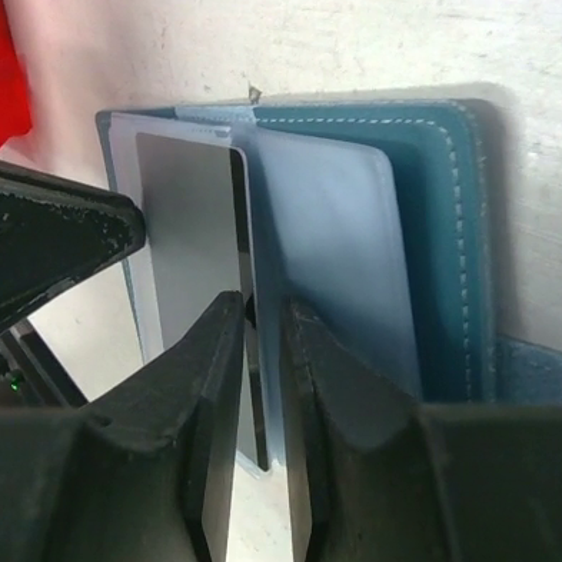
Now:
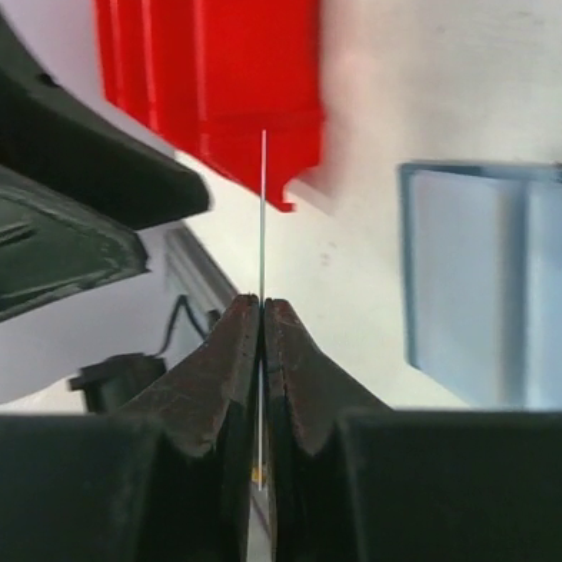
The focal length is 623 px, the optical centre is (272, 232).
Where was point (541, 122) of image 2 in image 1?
[231, 33]
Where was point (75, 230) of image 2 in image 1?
moved
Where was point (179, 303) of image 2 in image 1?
out of view
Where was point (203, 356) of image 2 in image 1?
on the gripper
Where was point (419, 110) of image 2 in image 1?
[104, 38]
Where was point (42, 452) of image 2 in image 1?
on the gripper
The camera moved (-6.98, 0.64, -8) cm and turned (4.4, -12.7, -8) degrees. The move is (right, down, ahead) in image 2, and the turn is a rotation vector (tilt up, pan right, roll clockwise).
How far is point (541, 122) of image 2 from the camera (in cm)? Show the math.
Match in image 1: (231, 33)
Lens distortion: small
Without the rotation = (231, 33) rotated by (-4.4, 12.7, 8) degrees = (394, 88)
Disparity in x = 394 − 541 = -147 px
Pixels from centre = 394 − 272 = 122 px
Depth = (focal length × move right − pixels from centre × move ahead) / disparity = (623 × (-6.98) − 122 × (-8)) / (-147) = (-4348.54 − (-976)) / (-147) = -3372.54 / (-147) = 22.9 cm
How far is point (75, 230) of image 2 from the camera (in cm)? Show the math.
Match in image 1: it moved, so can't triangulate
Depth by eye ≈ 18.4 cm
